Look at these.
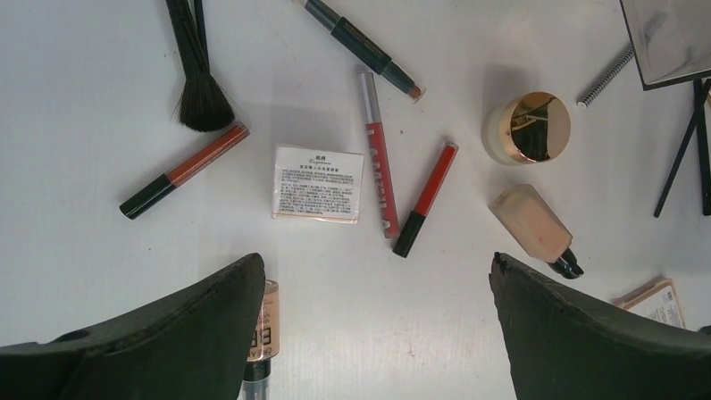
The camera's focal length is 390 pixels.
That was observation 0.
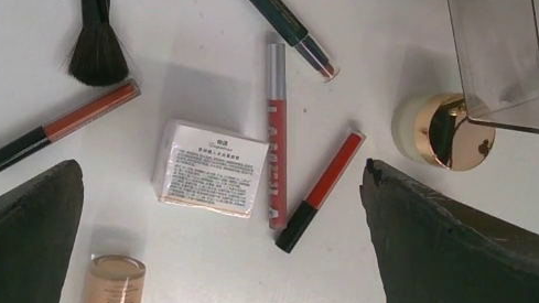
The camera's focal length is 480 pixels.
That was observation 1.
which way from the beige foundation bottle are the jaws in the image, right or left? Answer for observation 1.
right
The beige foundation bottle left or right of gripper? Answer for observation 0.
right
